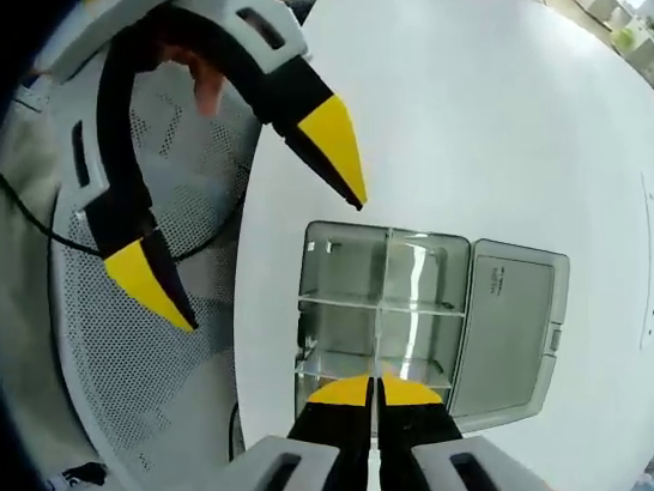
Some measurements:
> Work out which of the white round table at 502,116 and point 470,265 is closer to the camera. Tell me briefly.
Point 470,265 is in front.
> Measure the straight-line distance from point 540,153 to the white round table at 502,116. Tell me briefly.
About 0.060 m apart.
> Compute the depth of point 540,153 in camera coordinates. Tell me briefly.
It's 0.190 m away.
